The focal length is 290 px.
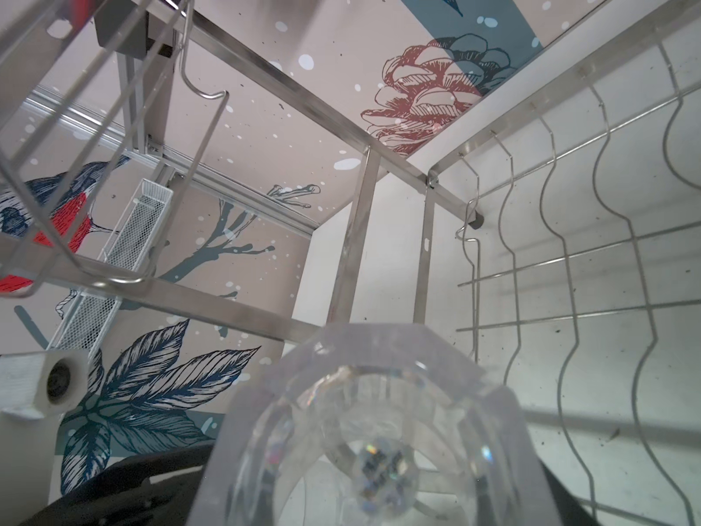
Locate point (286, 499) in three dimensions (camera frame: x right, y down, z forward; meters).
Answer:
(-0.014, 0.048, 0.067)

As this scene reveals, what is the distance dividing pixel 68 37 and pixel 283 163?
1.684 feet

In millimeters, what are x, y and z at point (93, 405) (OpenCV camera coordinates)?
(-458, 239, 577)

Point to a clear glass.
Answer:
(379, 433)

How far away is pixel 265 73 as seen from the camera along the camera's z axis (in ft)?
0.70

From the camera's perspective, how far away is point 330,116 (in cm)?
23.6

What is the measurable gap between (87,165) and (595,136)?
85.0 centimetres

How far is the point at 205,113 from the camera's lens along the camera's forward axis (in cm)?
58.6

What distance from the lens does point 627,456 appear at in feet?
0.51

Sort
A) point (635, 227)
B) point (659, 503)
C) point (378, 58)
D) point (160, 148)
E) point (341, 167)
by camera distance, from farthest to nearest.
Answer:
1. point (160, 148)
2. point (341, 167)
3. point (378, 58)
4. point (635, 227)
5. point (659, 503)

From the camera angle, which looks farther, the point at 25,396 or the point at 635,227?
the point at 635,227

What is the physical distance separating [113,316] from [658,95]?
2.579 feet

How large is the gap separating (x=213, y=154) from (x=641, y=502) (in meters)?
0.79

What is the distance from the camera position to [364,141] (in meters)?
0.25

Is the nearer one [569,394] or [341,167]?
[569,394]

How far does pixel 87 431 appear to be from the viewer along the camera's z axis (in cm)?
56.6

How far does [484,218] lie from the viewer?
0.30 metres

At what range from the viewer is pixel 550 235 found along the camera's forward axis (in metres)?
0.23
